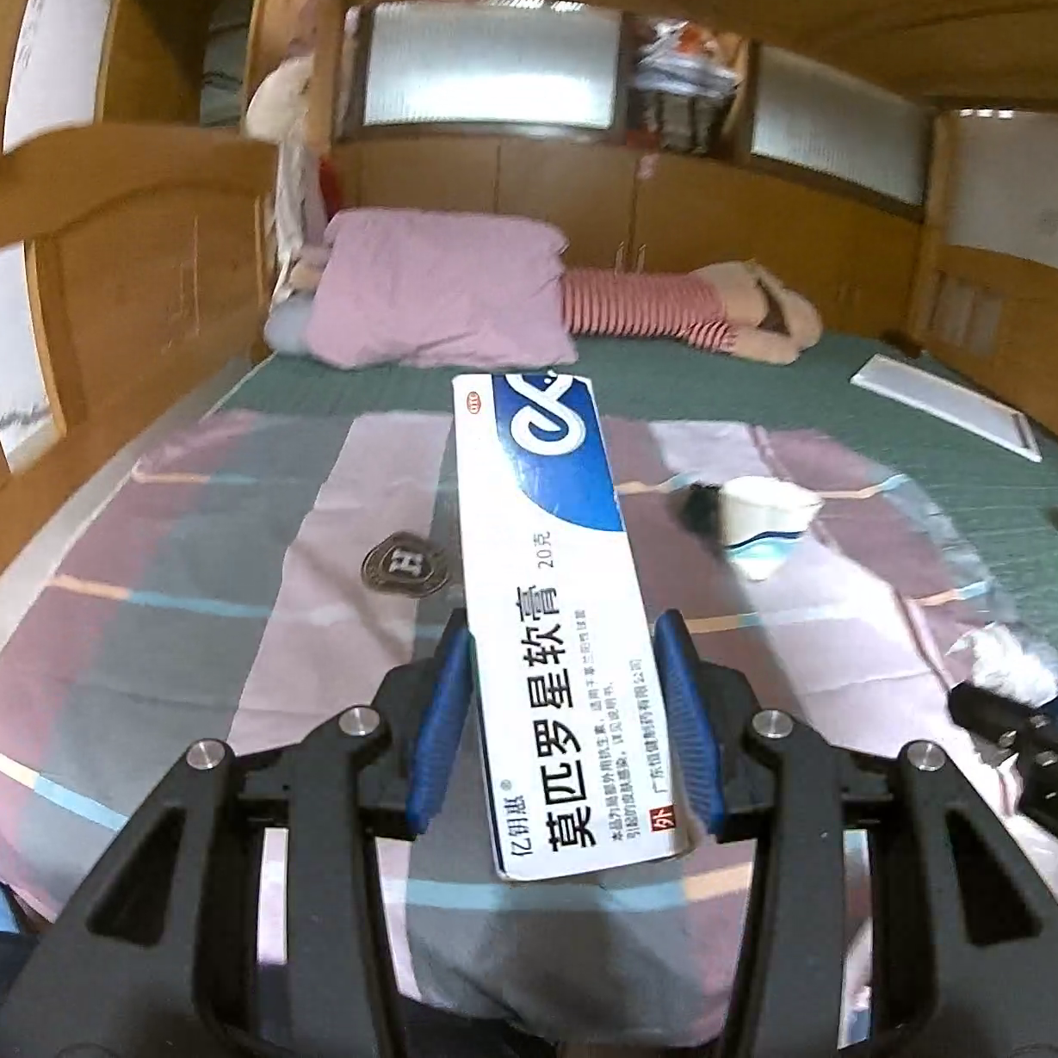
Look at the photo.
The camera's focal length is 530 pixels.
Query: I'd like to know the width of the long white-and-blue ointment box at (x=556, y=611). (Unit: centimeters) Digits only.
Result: 4.0
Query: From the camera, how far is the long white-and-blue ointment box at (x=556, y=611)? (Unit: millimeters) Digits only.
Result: 115
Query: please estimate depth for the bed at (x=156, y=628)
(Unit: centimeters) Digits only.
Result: 32.8
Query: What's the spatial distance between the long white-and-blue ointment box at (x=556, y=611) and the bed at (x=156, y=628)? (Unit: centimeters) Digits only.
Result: 40.4
